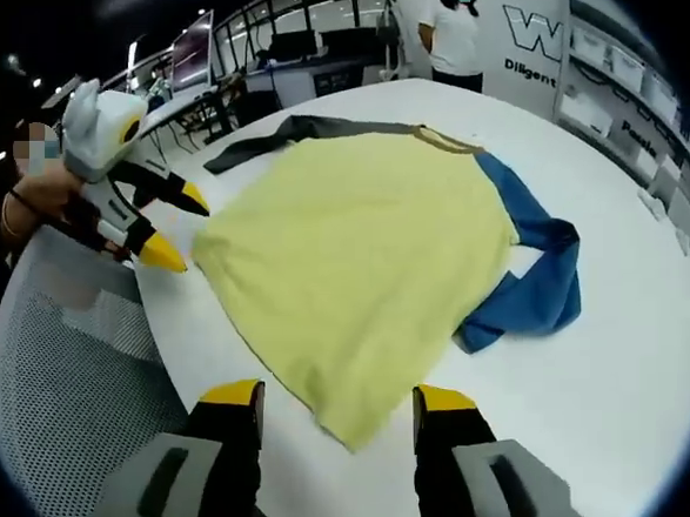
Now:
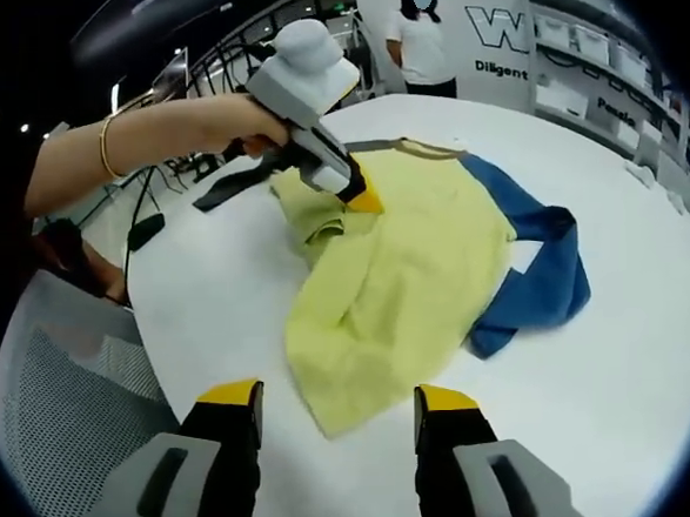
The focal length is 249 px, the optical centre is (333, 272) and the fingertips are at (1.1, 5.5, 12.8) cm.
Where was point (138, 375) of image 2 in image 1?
[134, 331]
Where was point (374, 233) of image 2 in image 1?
[382, 218]
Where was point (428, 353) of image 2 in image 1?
[420, 341]
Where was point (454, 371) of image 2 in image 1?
[445, 364]
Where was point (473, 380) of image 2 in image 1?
[461, 374]
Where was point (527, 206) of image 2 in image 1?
[534, 214]
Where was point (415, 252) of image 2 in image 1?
[420, 242]
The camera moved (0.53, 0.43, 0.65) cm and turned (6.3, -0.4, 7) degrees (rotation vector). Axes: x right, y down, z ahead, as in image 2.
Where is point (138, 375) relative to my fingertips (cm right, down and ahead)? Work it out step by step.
Same point in image 1: (134, 331)
Lens distortion: too large to triangulate
Depth ~ 20.6 cm
Right of the camera ~ -22.9 cm
Down from the camera ~ 12.1 cm
Offset = (right, down, depth) - fingertips = (-22.9, 12.1, 20.6) - (1.1, 5.5, 12.8) = (-24.0, 6.6, 7.8) cm
Between the fingers? no
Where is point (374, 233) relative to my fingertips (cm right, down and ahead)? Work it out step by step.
Same point in image 1: (382, 218)
Lens distortion: small
Corrected for the turn = (382, 218) rotated by (-6.3, 0.4, -7) degrees = (378, 240)
Shift in y = 240 - 233 = 7 px, too small to triangulate
Depth ~ 24.7 cm
Right of the camera ~ 4.2 cm
Down from the camera ~ -4.0 cm
Offset = (right, down, depth) - fingertips = (4.2, -4.0, 24.7) - (1.1, 5.5, 12.8) = (3.1, -9.5, 11.9) cm
Between the fingers? no
